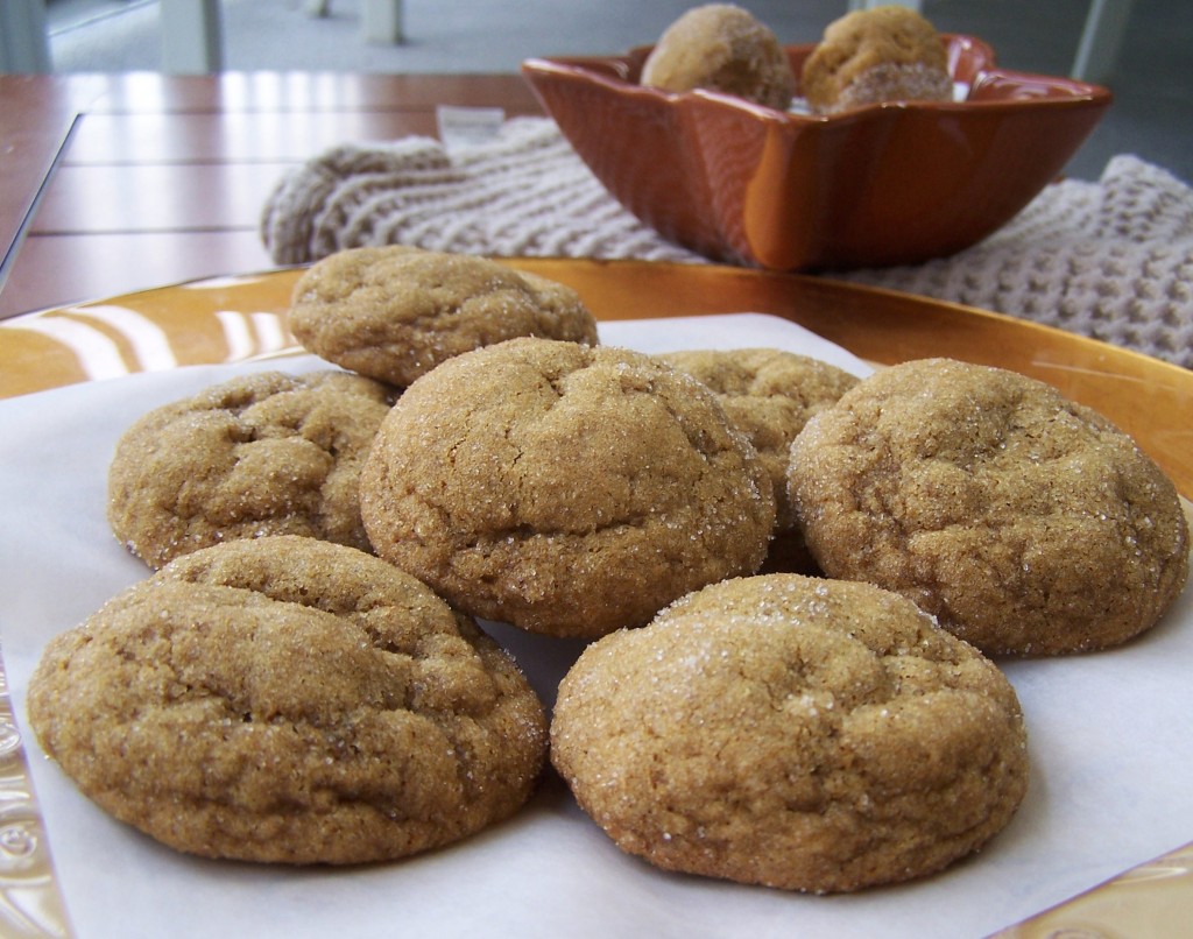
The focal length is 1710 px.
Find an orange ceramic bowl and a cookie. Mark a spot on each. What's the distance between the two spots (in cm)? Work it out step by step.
Orange ceramic bowl: at (818, 159), depth ≈ 40.4 cm
Cookie: at (290, 707), depth ≈ 24.8 cm
Gap in the image plane ≈ 14.5 cm
Depth gap = 40.4 - 24.8 = 15.6 cm
Straight-line distance = √(gap in the image plane² + depth gap²) = √(14.5² + 15.6²) = 21.3 cm
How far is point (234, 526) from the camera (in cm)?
29.4
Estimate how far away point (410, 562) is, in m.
0.28
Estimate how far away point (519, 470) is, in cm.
27.6
